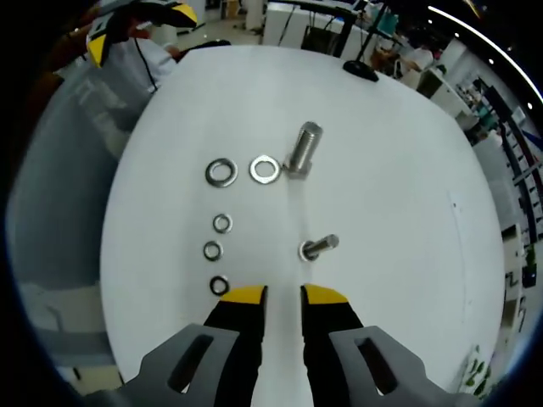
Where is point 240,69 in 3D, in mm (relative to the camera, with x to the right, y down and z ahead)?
(-74, -276, 278)

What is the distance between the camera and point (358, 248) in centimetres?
17.5

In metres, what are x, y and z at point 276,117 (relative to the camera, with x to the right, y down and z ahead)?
(-0.002, -0.124, 0.228)

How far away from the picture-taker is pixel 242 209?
0.572 ft

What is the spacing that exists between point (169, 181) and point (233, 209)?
0.274ft

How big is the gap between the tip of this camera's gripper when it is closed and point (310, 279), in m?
0.042

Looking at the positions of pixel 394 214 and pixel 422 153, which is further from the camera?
pixel 422 153

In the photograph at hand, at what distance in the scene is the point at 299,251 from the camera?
0.166 meters

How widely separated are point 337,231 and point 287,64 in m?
0.370

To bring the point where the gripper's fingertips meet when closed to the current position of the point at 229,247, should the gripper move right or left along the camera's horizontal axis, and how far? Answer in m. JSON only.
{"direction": "left", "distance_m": 0.048}

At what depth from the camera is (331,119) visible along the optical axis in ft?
0.806

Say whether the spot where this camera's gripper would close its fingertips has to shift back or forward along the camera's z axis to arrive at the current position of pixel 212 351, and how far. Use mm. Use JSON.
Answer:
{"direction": "back", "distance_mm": 82}

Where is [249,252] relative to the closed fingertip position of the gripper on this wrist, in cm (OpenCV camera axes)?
(-3.0, -2.0, 3.4)

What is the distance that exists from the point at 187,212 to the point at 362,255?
0.187m

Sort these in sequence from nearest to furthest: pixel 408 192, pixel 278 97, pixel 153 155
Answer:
pixel 153 155, pixel 408 192, pixel 278 97

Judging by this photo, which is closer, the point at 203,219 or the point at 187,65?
the point at 203,219

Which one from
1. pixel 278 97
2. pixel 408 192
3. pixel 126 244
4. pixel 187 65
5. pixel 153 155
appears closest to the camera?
pixel 126 244

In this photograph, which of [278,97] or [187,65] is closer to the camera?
[278,97]

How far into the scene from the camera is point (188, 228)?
15.9cm

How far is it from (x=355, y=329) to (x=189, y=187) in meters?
0.186

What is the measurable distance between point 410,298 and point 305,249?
16.2cm

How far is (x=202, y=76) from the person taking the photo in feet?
0.846

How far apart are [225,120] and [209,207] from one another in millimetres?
125

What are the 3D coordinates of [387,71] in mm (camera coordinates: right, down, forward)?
(1218, -1504, 1284)

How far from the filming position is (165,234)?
153 mm

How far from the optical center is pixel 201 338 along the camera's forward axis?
5.1 centimetres

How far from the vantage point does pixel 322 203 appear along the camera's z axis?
189 millimetres
